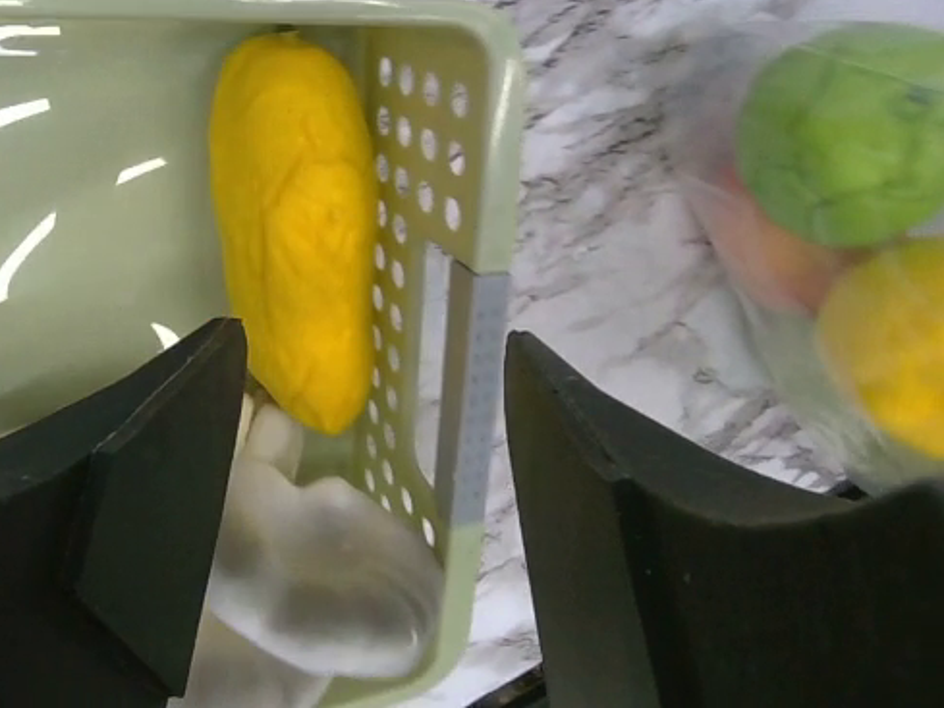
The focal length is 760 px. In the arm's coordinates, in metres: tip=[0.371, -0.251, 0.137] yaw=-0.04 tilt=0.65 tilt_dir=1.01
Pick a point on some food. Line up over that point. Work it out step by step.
Food: at (294, 186)
Spot straight below the gripper: (293, 251)
Gap right in the picture ≈ 0.001 m
Gap up in the picture ≈ 0.018 m
Picture right, in the arm's axes = (cos(yaw), sin(yaw)) = (cos(-0.04), sin(-0.04)) = (0.999, -0.040)
Picture up, in the arm's axes = (-sin(yaw), cos(yaw)) = (0.040, 0.999)
Move = gap right * picture right + gap up * picture up = 0.001 * (0.999, -0.040) + 0.018 * (0.040, 0.999) = (0.002, 0.018) m
Goal = tip + move = (0.371, -0.251) + (0.002, 0.018) = (0.373, -0.233) m
Distance to move = sqrt(0.002^2 + 0.018^2) = 0.018 m
Already lined up (within 0.02 m)? 0.018 < 0.02, so yes
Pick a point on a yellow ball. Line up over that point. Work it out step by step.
Yellow ball: at (917, 323)
Spot straight below the gripper: (293, 251)
Gap right in the picture ≈ 0.170 m
Gap up in the picture ≈ -0.024 m
Picture right, in the arm's axes = (cos(yaw), sin(yaw)) = (cos(-0.04), sin(-0.04)) = (0.999, -0.040)
Picture up, in the arm's axes = (-sin(yaw), cos(yaw)) = (0.040, 0.999)
Move = gap right * picture right + gap up * picture up = 0.170 * (0.999, -0.040) + (-0.024) * (0.040, 0.999) = (0.169, -0.031) m
Goal = tip + move = (0.371, -0.251) + (0.169, -0.031) = (0.540, -0.282) m
Distance to move = sqrt(0.169^2 + (-0.031)^2) = 0.172 m
Already lined up (within 0.02 m)? 0.172 >= 0.02, so no
